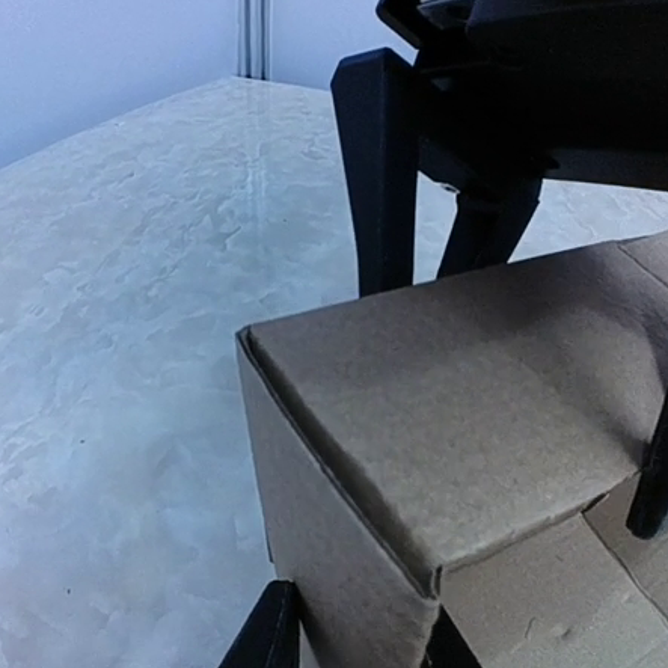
(1) Q: how far are the fingertips from the box seen at (x=332, y=531)?
Solution: Looks like 0.030 m.
